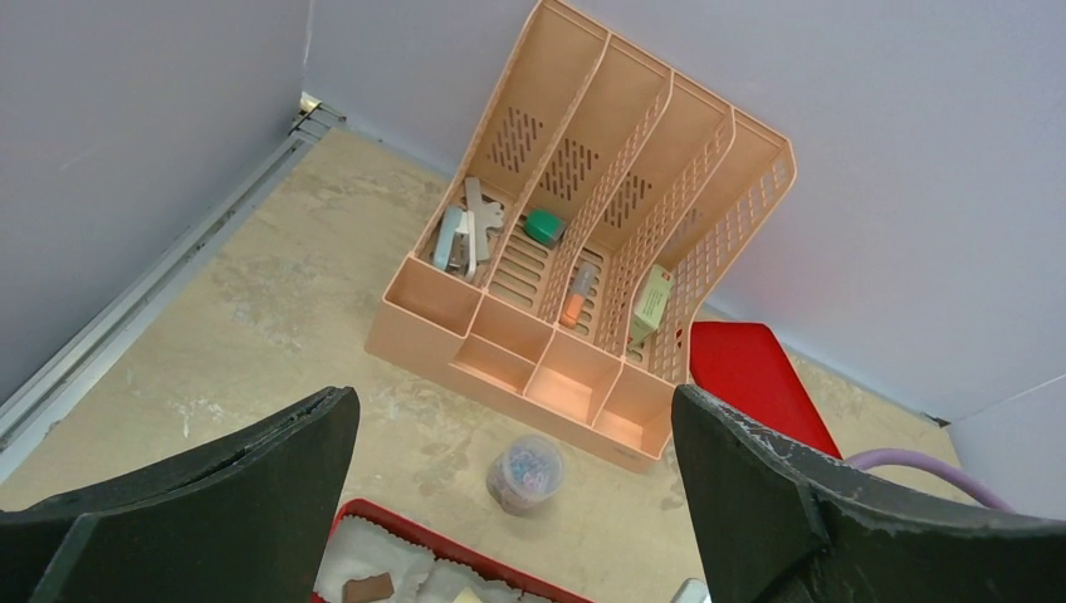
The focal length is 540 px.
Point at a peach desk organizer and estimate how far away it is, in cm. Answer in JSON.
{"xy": [609, 145], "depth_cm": 66.6}
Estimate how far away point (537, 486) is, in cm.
48.1
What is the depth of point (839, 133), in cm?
62.1
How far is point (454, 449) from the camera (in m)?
0.52
